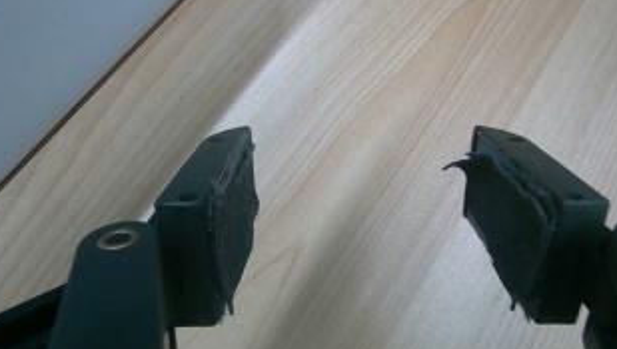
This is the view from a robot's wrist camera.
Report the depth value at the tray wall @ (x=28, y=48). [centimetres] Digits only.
12.5

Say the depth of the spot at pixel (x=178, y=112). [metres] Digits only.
0.164

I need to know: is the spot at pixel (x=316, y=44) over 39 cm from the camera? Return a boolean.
false

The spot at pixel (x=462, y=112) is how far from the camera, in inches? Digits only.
6.6

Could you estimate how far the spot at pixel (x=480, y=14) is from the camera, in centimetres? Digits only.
18.5

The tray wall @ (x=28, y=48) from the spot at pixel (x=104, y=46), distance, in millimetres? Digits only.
31

